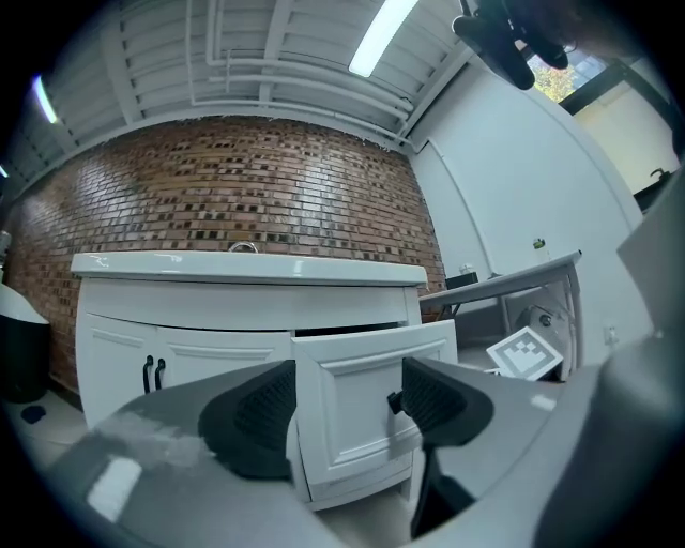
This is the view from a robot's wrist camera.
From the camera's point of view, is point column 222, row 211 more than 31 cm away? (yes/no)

Yes

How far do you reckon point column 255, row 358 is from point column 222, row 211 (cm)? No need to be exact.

Best guess: 90 cm.

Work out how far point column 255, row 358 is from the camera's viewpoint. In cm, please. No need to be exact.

27 cm from the camera.

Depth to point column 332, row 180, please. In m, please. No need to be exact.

Approximately 1.08 m.

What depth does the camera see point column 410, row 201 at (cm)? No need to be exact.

Roughly 131 cm from the viewpoint.

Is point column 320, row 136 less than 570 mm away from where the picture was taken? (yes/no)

No

